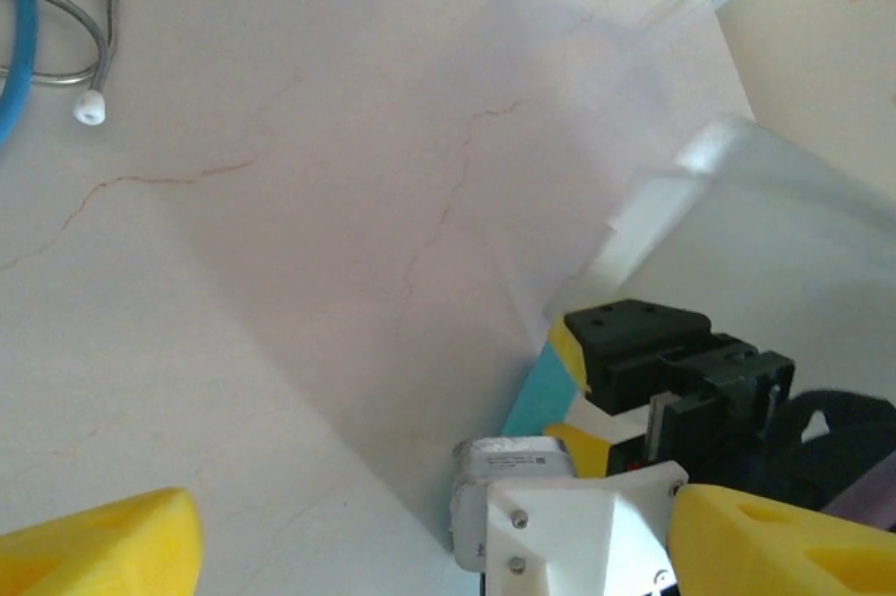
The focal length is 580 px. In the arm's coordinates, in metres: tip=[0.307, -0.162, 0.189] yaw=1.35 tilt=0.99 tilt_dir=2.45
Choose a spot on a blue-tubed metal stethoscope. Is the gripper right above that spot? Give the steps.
Blue-tubed metal stethoscope: at (22, 40)
Where the gripper would land: (181, 531)
Offset right in the image ≈ -0.094 m
Offset up in the image ≈ 0.188 m
Image right, in the arm's axes = (cos(yaw), sin(yaw)) = (cos(1.35), sin(1.35)) = (0.219, 0.976)
Image up, in the arm's axes = (-sin(yaw), cos(yaw)) = (-0.976, 0.219)
Move = offset right × image right + offset up × image up = -0.094 × (0.219, 0.976) + 0.188 × (-0.976, 0.219) = (-0.204, -0.051) m
Goal = tip + move = (0.307, -0.162) + (-0.204, -0.051) = (0.103, -0.213) m
Length of the move = √((-0.204)² + (-0.051)²) = 0.210 m
Lined up (within 0.02 m)? 0.210 ≥ 0.02, so no
